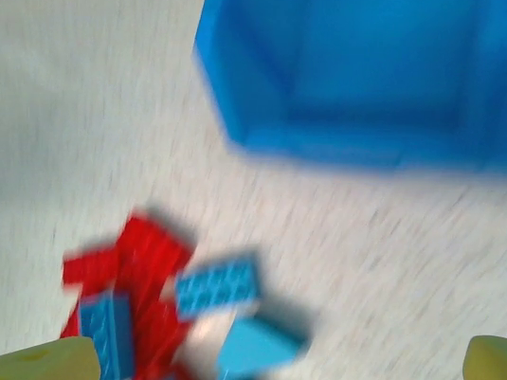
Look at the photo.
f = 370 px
Prompt: What would you say the width of the light blue lego near <257, 346> is?
Response: Around 1.4 inches, I'd say.

Prompt: What would you say the width of the small light blue plastic brick near <219, 284> is?
Response: Around 1.3 inches, I'd say.

Prompt: Along whichever side is longest, how long is the light blue lego near <257, 346>?
Response: 1.9 inches.

Prompt: Tell me the distance between the light blue lego near <257, 346> and the small light blue plastic brick near <219, 284>.
Response: Roughly 2.2 inches in a straight line.

